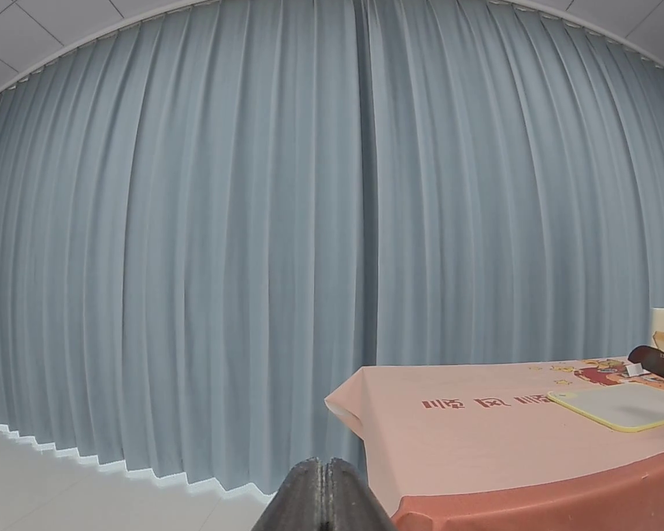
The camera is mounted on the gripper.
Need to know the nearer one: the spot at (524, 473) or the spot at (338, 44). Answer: the spot at (524, 473)
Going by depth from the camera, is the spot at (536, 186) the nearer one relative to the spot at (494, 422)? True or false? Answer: false
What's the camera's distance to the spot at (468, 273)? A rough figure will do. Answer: roughly 1.3 m
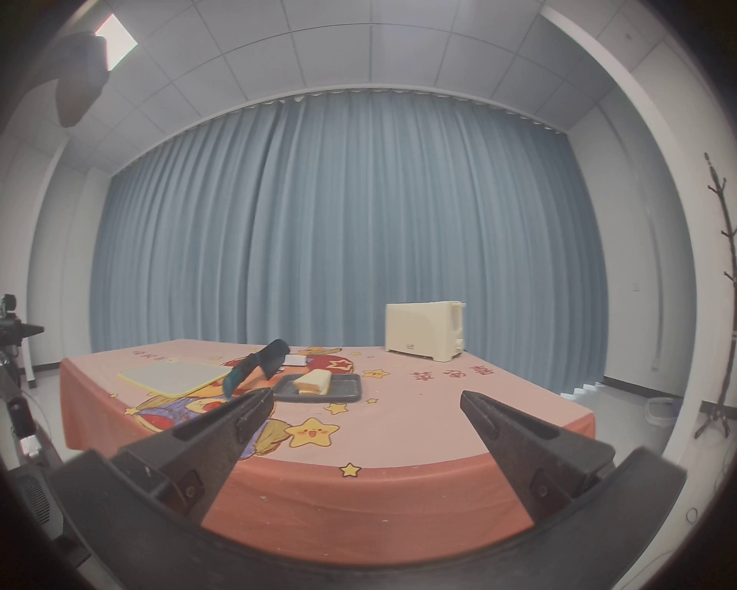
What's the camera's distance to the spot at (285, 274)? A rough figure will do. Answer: roughly 1.2 m
